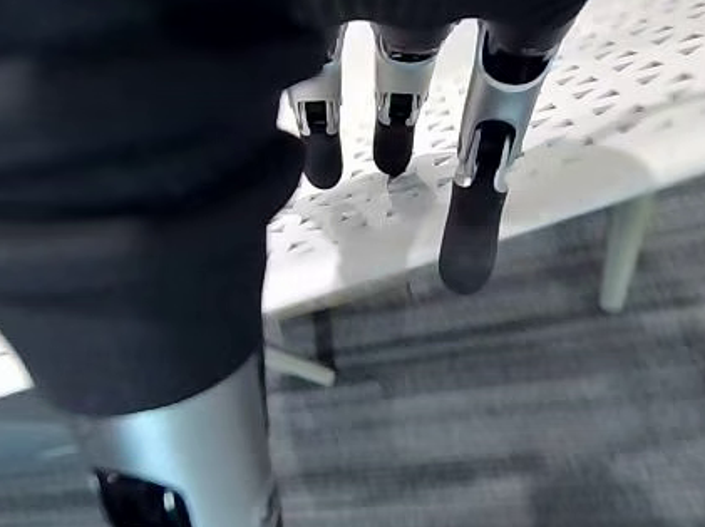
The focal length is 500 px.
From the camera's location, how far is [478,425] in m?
0.571

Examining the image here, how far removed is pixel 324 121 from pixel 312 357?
56.0 cm

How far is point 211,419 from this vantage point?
0.215 feet

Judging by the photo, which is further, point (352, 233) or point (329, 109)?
point (352, 233)

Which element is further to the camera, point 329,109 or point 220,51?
point 329,109

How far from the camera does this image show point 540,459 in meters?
0.539

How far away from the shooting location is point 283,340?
0.697m

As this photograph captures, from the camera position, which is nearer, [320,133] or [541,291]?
[320,133]

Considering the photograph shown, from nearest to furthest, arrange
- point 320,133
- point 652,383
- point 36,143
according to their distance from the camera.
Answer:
1. point 36,143
2. point 320,133
3. point 652,383

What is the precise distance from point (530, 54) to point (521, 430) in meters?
0.533

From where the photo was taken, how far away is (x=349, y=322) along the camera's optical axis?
66.6cm

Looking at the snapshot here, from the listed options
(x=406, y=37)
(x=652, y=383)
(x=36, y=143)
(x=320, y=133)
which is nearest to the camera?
(x=36, y=143)

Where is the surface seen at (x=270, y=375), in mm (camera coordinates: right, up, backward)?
(-108, -148, -690)

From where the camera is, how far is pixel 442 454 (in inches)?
22.74

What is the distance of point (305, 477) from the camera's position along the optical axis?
633mm

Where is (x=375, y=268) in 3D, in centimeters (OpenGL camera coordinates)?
(0.7, -0.1, -14.7)

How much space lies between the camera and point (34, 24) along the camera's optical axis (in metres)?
0.040

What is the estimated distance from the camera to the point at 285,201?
0.065 metres

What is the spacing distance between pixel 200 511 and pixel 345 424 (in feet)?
1.921

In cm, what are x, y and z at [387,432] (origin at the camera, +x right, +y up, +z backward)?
(4.2, -20.0, -60.8)

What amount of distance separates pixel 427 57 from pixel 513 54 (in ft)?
0.133

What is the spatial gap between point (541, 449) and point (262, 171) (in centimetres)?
56.8

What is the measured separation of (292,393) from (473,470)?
9.62 inches
